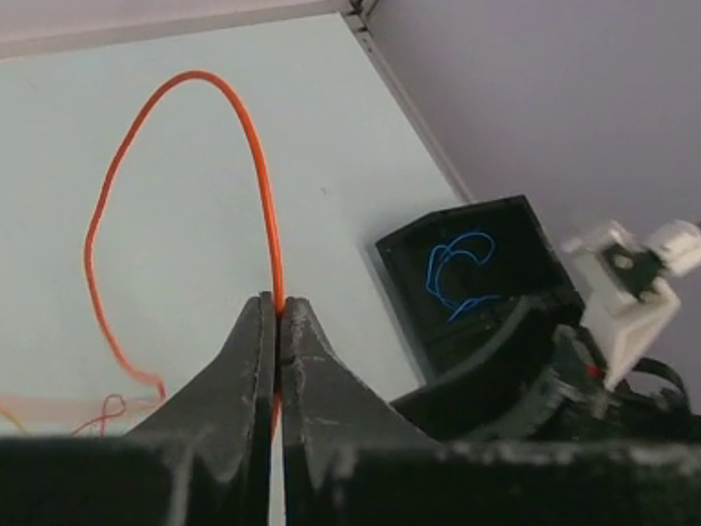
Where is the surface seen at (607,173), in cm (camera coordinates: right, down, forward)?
(28.4, -10.0, 81.4)

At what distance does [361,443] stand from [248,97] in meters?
0.768

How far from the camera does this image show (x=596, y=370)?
1.082 feet

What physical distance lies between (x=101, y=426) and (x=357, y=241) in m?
0.336

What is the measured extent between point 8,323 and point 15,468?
61.2 centimetres

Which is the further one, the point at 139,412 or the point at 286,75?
the point at 286,75

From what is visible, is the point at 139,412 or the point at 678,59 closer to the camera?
the point at 139,412

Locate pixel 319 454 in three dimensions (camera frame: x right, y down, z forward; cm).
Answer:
(-0.3, 1.9, 7.1)

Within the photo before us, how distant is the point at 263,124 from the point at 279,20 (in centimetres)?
17.6

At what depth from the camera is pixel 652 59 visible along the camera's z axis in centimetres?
73.4

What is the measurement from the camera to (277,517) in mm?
89

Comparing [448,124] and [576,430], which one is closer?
[576,430]

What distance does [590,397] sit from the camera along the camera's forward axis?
0.312 m

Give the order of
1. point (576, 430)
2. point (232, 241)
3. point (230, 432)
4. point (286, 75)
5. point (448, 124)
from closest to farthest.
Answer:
point (230, 432)
point (576, 430)
point (232, 241)
point (286, 75)
point (448, 124)

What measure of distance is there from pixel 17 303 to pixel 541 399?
459 mm

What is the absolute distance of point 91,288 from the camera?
2.043 ft

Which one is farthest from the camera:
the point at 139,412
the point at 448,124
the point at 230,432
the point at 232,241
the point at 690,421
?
the point at 448,124

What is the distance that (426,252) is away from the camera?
2.646ft

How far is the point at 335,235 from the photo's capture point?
775 millimetres

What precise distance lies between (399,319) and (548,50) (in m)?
0.352

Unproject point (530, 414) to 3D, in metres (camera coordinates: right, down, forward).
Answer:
(0.076, 0.064, 0.314)

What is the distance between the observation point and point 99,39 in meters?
0.752

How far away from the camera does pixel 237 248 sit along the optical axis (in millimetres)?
711
